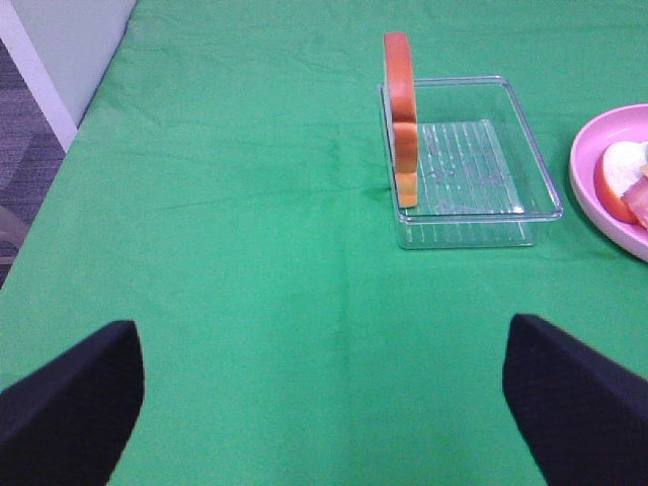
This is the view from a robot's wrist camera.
[request] Gripper needs to go left or right to reach the slice at pixel [401, 116]?
[reply] right
[request] How far is it, along the gripper's heading, from the fingertips to the slice at pixel [401, 116] in cm? Just the number.
[reply] 29.9
